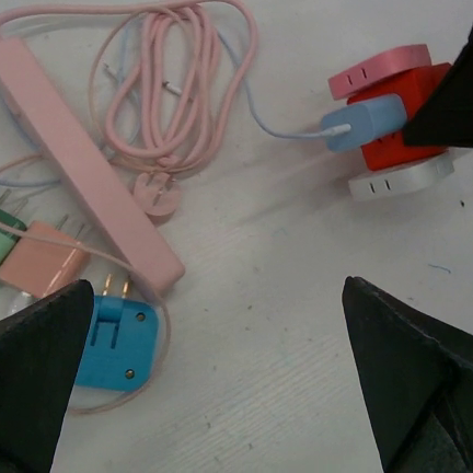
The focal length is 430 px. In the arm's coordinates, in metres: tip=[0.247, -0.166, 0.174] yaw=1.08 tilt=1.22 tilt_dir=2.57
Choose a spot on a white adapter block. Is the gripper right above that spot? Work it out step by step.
White adapter block: at (408, 177)
Where the gripper would land: (169, 331)
Offset right in the image ≈ 0.142 m
Offset up in the image ≈ 0.094 m
Image right, in the arm's axes = (cos(yaw), sin(yaw)) = (cos(1.08), sin(1.08)) = (0.471, 0.882)
Image up, in the arm's axes = (-sin(yaw), cos(yaw)) = (-0.882, 0.471)
Move = offset right * image right + offset up * image up = 0.142 * (0.471, 0.882) + 0.094 * (-0.882, 0.471) = (-0.016, 0.170) m
New position = tip + move = (0.247, -0.166) + (-0.016, 0.170) = (0.231, 0.004) m
Distance to move = sqrt((-0.016)^2 + 0.170^2) = 0.171 m
Lined up (within 0.02 m)? 0.171 >= 0.02, so no
